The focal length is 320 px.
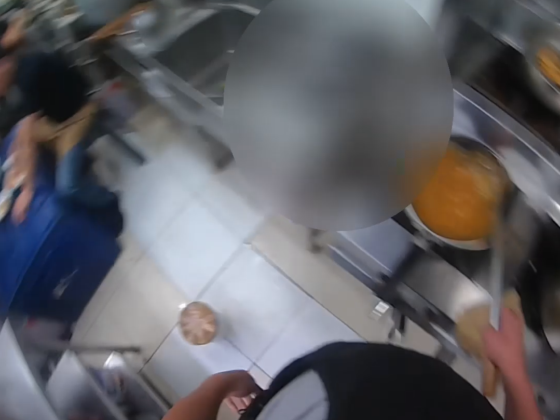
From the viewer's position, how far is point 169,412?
407 mm

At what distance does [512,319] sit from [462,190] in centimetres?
33.6

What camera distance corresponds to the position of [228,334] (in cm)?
134.7

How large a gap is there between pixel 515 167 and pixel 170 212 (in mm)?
1602

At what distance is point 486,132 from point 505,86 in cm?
15.2

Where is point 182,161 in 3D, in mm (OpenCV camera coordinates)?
(-556, -273, 1727)

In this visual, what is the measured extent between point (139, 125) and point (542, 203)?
1.99 meters

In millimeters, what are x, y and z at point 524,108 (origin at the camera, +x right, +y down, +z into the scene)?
(680, -318, 690)

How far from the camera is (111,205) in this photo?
1722 millimetres

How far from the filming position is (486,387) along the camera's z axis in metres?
0.39

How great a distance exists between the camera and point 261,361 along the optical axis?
1.28 meters

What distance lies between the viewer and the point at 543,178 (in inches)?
26.16

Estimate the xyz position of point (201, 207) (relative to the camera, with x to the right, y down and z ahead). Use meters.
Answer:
(-0.425, -0.016, 1.684)

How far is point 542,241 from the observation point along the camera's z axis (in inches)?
24.67

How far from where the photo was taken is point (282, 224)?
1.51m

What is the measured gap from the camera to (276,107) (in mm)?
1111
